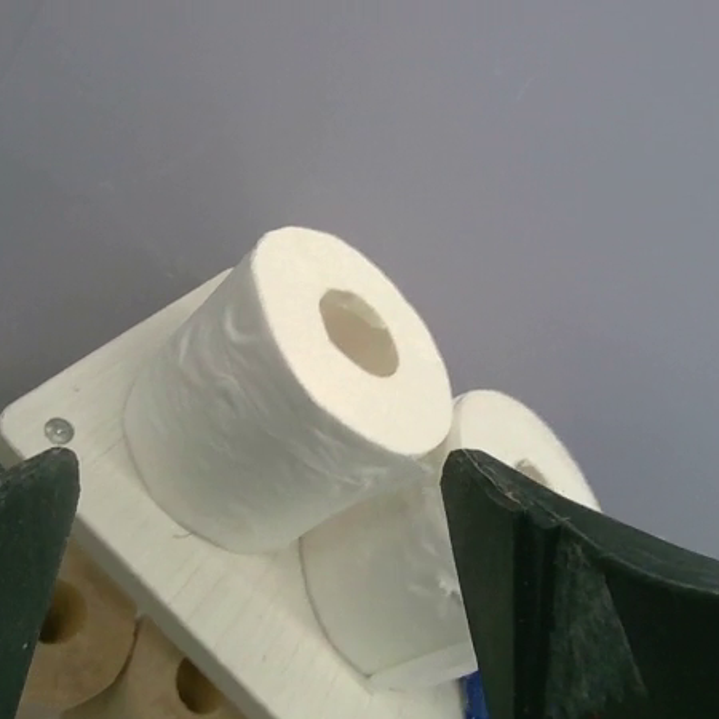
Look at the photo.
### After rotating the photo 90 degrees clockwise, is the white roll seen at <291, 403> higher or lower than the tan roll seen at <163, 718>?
lower

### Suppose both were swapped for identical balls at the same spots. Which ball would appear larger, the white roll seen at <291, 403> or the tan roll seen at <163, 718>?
the white roll

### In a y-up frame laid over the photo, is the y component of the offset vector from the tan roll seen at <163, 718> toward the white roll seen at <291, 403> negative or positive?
positive

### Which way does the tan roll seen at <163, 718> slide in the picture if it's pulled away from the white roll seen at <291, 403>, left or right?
left

